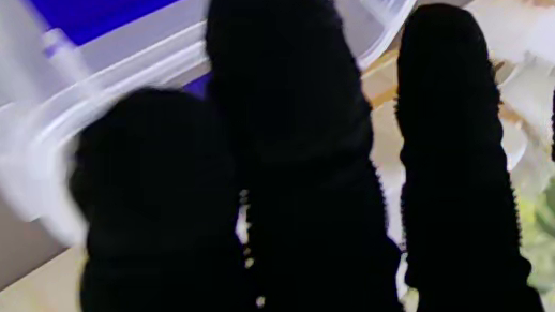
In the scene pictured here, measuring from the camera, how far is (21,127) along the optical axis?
224 millimetres

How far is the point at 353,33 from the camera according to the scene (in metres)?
0.377

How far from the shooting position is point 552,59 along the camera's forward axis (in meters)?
0.739

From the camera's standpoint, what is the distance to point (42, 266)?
52.7 centimetres

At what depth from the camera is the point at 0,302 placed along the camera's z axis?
0.512 m

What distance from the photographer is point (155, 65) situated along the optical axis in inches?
8.51

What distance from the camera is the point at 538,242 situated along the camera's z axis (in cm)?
58.6
